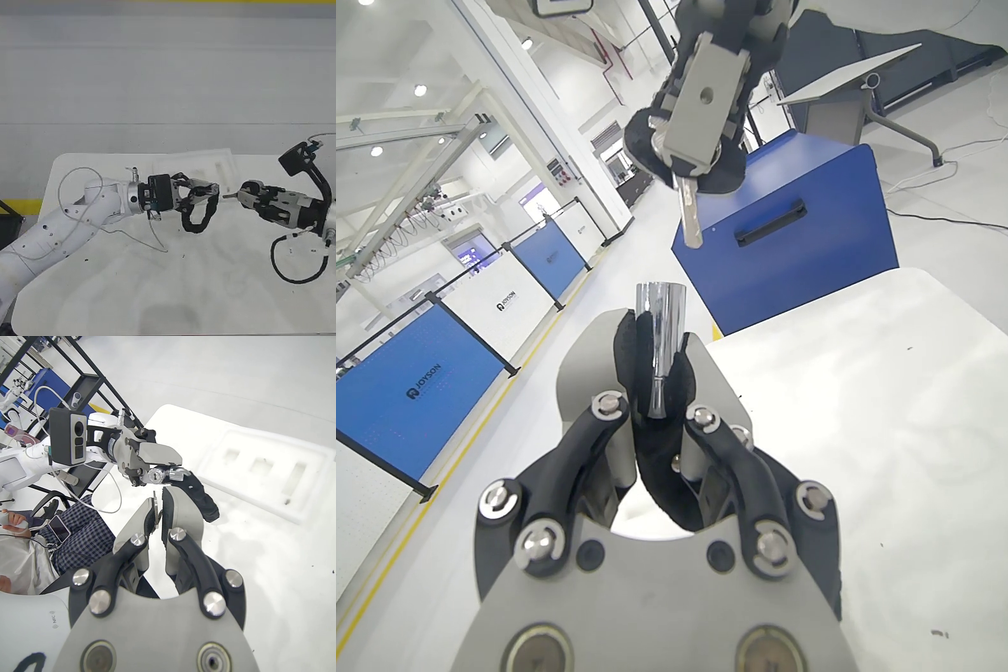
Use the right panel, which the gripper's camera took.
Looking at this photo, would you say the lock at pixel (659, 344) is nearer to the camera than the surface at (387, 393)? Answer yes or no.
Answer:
Yes.
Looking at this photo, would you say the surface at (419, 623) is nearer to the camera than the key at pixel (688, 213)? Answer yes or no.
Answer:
No.
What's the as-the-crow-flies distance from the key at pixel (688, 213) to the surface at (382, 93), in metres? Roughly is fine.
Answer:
6.43m.
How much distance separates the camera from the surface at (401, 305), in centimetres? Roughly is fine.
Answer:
459cm.
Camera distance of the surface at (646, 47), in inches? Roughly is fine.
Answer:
208in.
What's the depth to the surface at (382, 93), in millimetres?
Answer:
3774mm.
